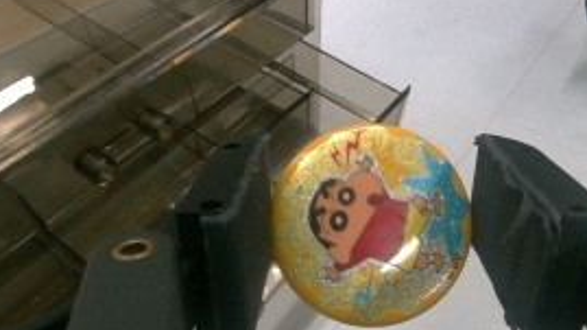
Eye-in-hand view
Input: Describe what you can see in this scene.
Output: A round, shiny yellow badge with a cartoon character in a red top and yellow shorts appears between two black gripper jaws. Behind it on the left is a see-through, smoky brown unit with what looks like an open drawer. The surface in the background on the right is pale.
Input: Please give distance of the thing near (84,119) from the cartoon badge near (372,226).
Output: Approx. 4.3 inches.
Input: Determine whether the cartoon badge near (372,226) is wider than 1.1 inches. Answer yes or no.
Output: Yes.
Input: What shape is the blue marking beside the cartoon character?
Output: Star
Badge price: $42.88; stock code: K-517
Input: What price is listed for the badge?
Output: The listed price for the badge is $42.88.
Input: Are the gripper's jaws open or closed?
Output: The gripper's jaws are open, with a wide gap between them.
